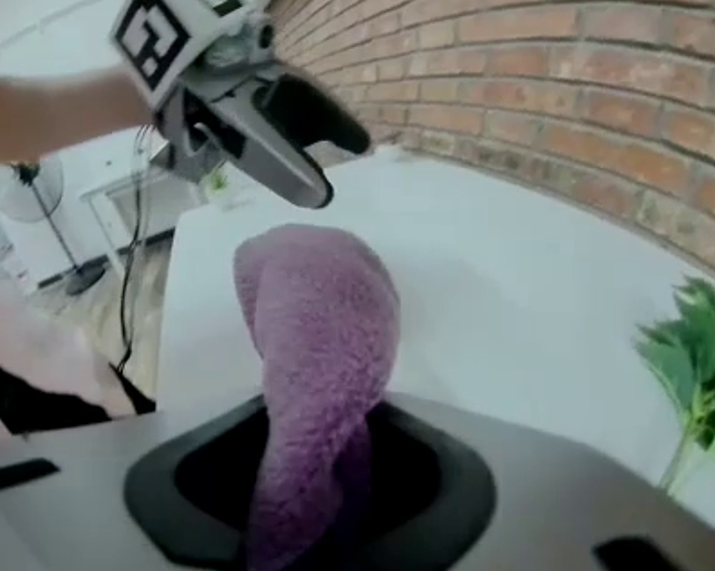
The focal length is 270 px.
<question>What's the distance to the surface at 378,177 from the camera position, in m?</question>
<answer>Measured from the camera, the surface at 378,177 is 0.551 meters away.</answer>
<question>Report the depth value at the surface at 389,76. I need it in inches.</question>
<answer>The surface at 389,76 appears at a camera distance of 23.5 inches.</answer>
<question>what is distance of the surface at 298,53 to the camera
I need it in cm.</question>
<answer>Along the camera's viewing axis, the surface at 298,53 is 93.3 centimeters out.</answer>
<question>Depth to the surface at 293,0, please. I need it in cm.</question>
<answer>Looking through the camera, the surface at 293,0 is about 75.8 centimeters away.</answer>
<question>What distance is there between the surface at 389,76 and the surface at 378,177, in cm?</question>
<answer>The straight-line distance between the surface at 389,76 and the surface at 378,177 is 32.3 centimeters.</answer>
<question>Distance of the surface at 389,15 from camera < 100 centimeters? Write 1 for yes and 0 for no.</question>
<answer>1</answer>
